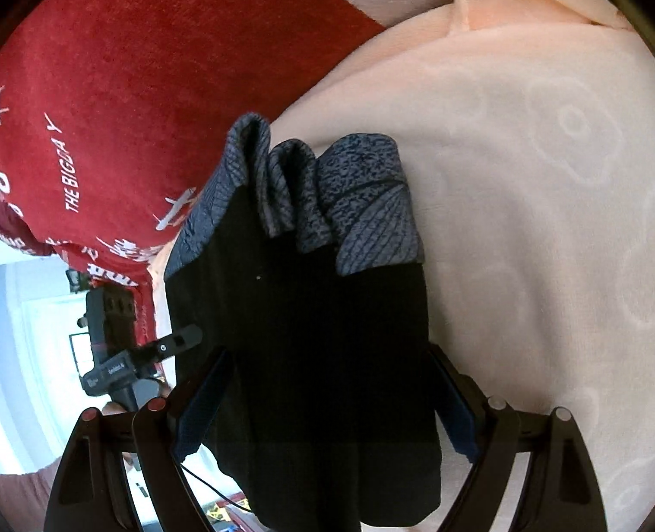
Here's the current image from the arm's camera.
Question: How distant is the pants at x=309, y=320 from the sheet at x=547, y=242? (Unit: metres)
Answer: 0.087

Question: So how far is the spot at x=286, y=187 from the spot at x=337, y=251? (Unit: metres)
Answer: 0.030

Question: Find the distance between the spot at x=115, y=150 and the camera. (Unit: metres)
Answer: 0.152

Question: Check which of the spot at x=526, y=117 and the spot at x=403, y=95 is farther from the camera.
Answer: spot at x=403, y=95

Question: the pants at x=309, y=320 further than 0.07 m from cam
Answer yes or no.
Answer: yes

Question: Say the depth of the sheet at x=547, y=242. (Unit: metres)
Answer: 0.067

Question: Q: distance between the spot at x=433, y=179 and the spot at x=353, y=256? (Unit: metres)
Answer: 0.051

